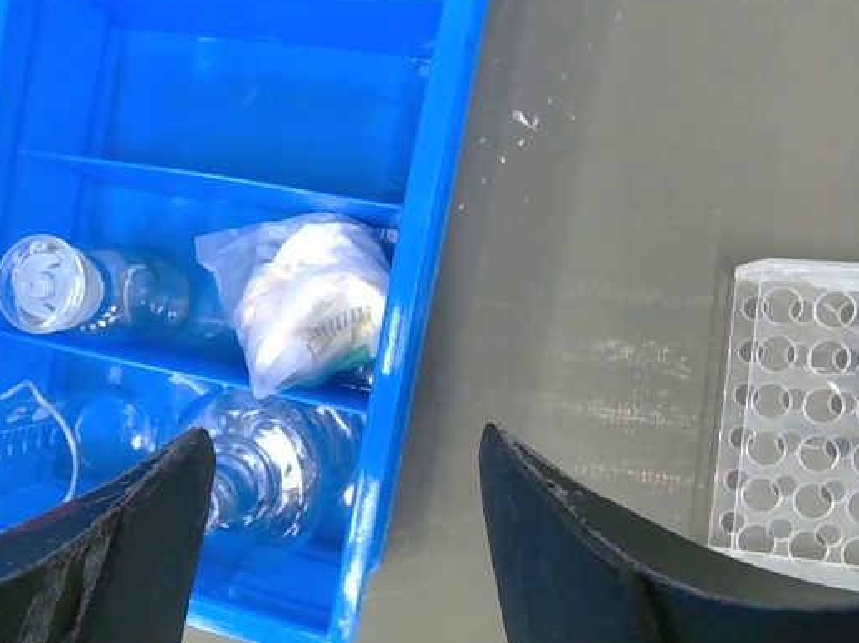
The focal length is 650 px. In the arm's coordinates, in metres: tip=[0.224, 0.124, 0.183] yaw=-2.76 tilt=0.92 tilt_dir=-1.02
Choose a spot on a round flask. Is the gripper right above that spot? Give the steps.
Round flask: at (263, 457)
Where the gripper would land: (426, 406)
Offset right in the image ≈ -0.062 m
Offset up in the image ≈ -0.019 m
Image right, in the arm's axes = (cos(yaw), sin(yaw)) = (cos(-2.76), sin(-2.76)) = (-0.928, -0.372)
Image up, in the arm's axes = (-sin(yaw), cos(yaw)) = (0.372, -0.928)
Move = offset right · image right + offset up · image up = -0.062 · (-0.928, -0.372) + (-0.019) · (0.372, -0.928) = (0.050, 0.041) m
New position = tip + move = (0.224, 0.124) + (0.050, 0.041) = (0.274, 0.165) m
Distance to move = √(0.050² + 0.041²) = 0.065 m
Lined up (within 0.02 m)? 0.065 ≥ 0.02, so no
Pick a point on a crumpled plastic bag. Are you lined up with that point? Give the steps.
Crumpled plastic bag: at (304, 299)
Where the gripper would land: (426, 406)
Offset right in the image ≈ -0.045 m
Offset up in the image ≈ 0.046 m
Image right, in the arm's axes = (cos(yaw), sin(yaw)) = (cos(-2.76), sin(-2.76)) = (-0.928, -0.372)
Image up, in the arm's axes = (-sin(yaw), cos(yaw)) = (0.372, -0.928)
Move = offset right · image right + offset up · image up = -0.045 · (-0.928, -0.372) + 0.046 · (0.372, -0.928) = (0.059, -0.026) m
New position = tip + move = (0.224, 0.124) + (0.059, -0.026) = (0.283, 0.098) m
Distance to move = √(0.059² + (-0.026)²) = 0.064 m
Lined up (within 0.02 m)? 0.064 ≥ 0.02, so no
